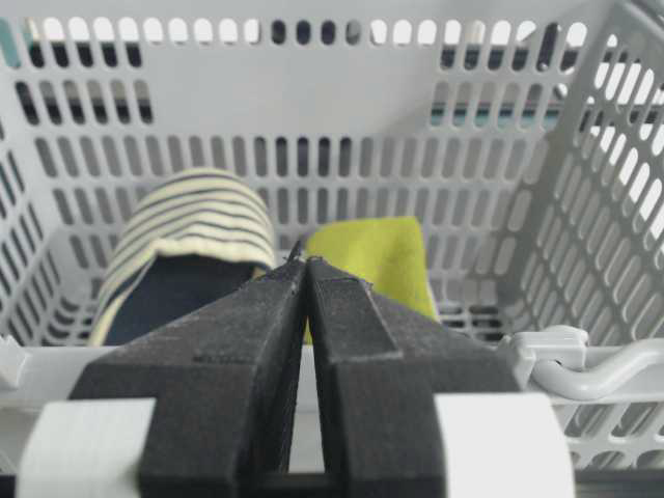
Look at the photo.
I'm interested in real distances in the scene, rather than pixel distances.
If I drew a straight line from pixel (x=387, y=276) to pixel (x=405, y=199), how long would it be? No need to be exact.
102 mm.

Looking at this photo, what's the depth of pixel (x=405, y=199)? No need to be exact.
513 mm.

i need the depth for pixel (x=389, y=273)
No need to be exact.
431 mm.

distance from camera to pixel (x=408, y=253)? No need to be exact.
436 mm.

